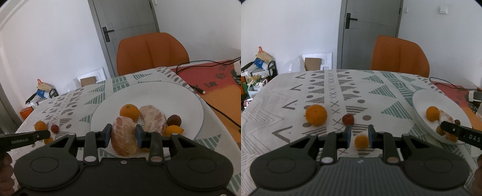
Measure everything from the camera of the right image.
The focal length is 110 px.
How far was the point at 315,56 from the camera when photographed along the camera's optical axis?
140.6 centimetres

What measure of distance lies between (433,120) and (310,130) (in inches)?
10.90

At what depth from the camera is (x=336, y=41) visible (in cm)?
137.6

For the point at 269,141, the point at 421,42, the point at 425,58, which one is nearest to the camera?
the point at 269,141

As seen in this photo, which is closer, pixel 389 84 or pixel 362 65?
pixel 389 84

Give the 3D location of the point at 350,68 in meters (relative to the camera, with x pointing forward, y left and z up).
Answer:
(1.641, 0.145, 0.494)

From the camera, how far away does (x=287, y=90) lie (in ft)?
0.93

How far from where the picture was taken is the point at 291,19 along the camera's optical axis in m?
1.00

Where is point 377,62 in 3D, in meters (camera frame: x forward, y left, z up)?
(0.618, -0.098, 0.218)

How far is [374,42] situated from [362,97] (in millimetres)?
1470

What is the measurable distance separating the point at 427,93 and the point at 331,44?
1462 mm

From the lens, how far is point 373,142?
97mm

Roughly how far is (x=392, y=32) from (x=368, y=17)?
17.23 inches

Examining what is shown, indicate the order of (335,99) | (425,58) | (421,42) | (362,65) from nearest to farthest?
1. (335,99)
2. (425,58)
3. (421,42)
4. (362,65)

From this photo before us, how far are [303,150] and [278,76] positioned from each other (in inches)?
17.09

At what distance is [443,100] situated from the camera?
0.28m

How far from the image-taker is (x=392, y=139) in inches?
3.44

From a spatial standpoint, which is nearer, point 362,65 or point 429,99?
point 429,99

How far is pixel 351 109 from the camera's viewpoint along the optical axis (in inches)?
9.75

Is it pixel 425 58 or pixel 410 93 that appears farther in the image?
pixel 425 58

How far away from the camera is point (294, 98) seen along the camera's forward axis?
255mm

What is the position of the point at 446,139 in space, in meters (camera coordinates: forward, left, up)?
(0.158, -0.166, -0.074)

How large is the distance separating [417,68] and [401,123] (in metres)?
0.66
